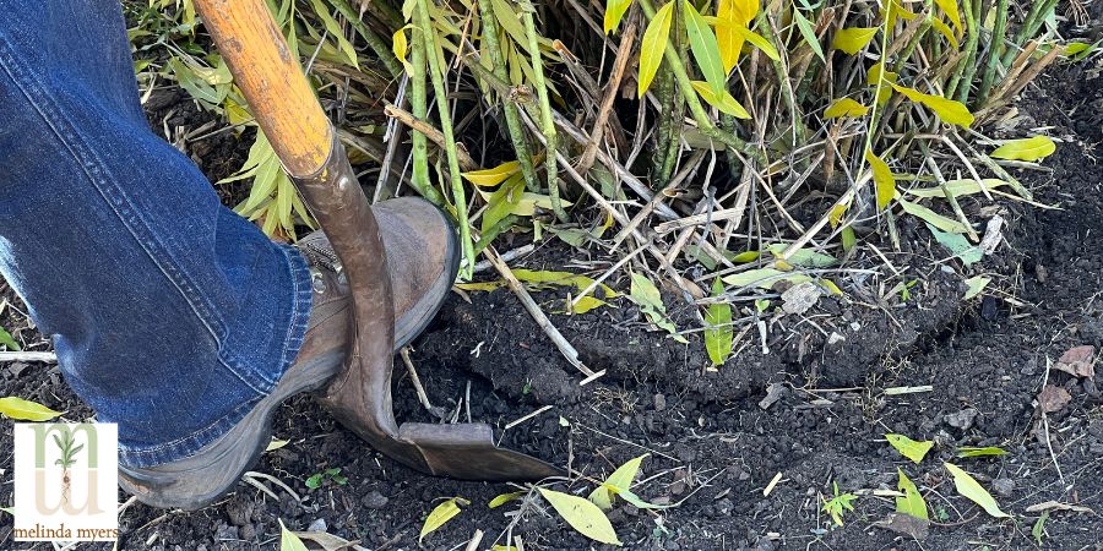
the brown leather boot real width (meters) = 0.10
the boot sole measured length (meters) = 0.28
larger object (the brown leather boot vs the small twig at column 537, row 312) = brown leather boot
true distance the jeans cuff at column 246, row 407 to the green plant stem at column 545, row 116 (meters) = 0.31
the small twig at column 537, row 312 depth (meters) = 1.25
